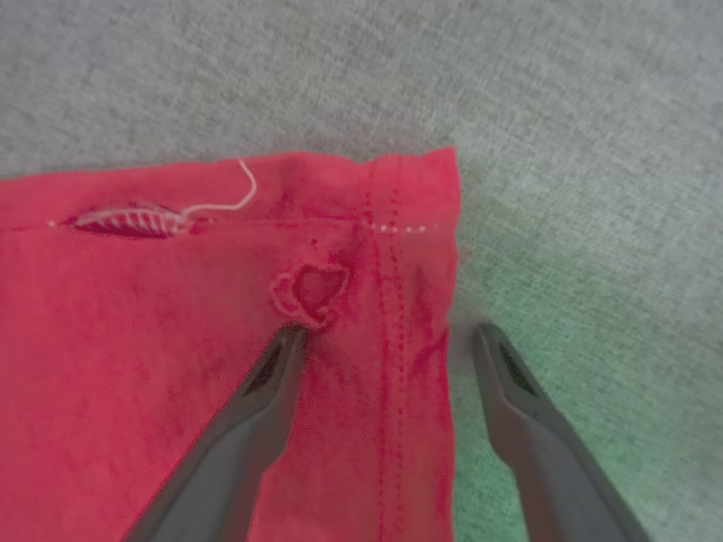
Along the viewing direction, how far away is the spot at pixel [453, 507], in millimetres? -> approximately 98 mm
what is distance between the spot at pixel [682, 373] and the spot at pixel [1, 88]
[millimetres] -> approximately 166 mm
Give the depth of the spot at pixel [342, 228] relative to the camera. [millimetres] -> approximately 88 mm
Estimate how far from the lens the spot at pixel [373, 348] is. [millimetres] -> approximately 91 mm
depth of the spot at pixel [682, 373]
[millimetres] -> approximately 95 mm
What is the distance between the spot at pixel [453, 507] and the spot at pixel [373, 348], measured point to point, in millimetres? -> approximately 43 mm
